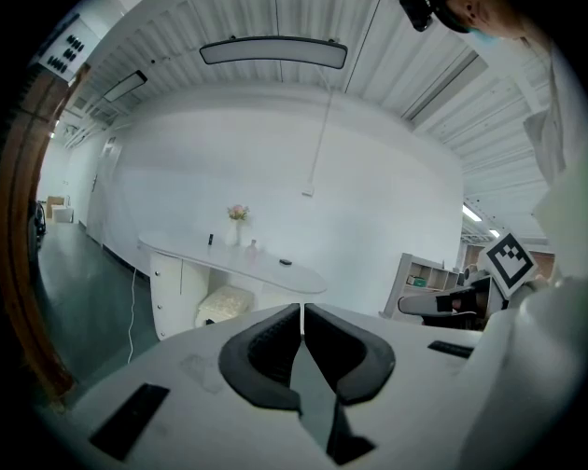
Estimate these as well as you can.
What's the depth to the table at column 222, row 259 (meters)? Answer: around 0.588 m
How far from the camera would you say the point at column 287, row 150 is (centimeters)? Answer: around 94.7 cm
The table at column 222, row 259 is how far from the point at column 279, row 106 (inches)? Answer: around 49.1 in
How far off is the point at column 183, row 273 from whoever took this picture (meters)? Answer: around 0.576 m
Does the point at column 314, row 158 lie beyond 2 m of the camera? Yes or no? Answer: no
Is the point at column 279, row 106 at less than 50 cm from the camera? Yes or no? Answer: no
